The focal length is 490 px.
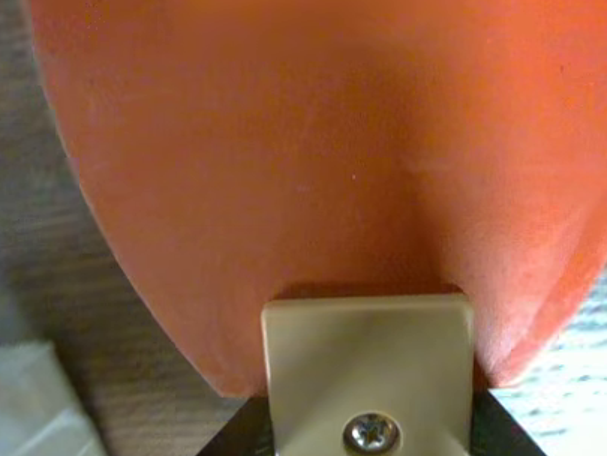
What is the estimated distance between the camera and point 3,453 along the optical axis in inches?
3.38

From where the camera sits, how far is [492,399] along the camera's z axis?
0.080 metres

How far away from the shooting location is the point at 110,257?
10.1cm

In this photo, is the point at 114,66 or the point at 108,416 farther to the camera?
the point at 108,416

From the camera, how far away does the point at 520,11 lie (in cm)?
7.4

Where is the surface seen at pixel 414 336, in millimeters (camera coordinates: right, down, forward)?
(18, 17, 76)

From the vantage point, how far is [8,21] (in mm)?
95

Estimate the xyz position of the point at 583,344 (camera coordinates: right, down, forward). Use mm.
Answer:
(55, 23, 89)

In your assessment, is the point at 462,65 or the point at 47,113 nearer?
the point at 462,65

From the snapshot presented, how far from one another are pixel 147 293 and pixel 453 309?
0.189ft

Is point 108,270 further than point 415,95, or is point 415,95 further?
point 108,270

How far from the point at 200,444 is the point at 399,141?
77 mm

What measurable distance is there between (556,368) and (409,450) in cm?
3.6

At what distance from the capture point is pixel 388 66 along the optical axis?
0.078 metres

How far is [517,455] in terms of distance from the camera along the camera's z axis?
2.43 inches

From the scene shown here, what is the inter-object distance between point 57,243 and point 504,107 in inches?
3.48

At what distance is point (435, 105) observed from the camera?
0.079m

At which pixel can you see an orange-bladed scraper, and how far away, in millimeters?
(367, 144), 82 millimeters
